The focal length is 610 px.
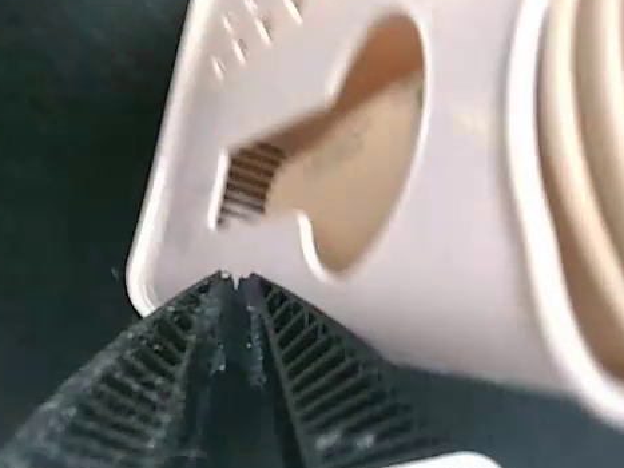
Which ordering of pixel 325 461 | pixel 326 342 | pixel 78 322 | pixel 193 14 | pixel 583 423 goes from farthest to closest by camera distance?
pixel 583 423, pixel 193 14, pixel 78 322, pixel 326 342, pixel 325 461

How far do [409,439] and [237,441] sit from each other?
0.14 meters

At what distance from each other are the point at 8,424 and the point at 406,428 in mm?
141

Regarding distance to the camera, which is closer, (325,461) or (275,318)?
(325,461)

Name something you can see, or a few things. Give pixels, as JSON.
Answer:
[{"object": "cup rims", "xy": [616, 167]}, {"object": "basket wall", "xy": [295, 87]}]

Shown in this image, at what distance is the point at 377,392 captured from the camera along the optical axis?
0.10 meters

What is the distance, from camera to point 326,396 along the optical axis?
0.10 m

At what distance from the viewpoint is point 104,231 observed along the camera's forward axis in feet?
0.66

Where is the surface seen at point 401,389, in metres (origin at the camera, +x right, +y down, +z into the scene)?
(0.014, 0.025, 0.101)

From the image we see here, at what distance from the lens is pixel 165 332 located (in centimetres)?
11.3

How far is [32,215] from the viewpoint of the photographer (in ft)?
0.62

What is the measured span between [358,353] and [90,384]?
1.79 inches

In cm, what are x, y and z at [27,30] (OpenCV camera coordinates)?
(-9.4, -6.7, 19.3)

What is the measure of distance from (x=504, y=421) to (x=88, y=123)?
0.759 ft

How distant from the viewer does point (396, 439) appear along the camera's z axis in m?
0.09

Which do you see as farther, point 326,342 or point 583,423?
point 583,423

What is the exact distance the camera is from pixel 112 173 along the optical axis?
20.5cm

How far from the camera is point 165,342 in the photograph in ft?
0.36
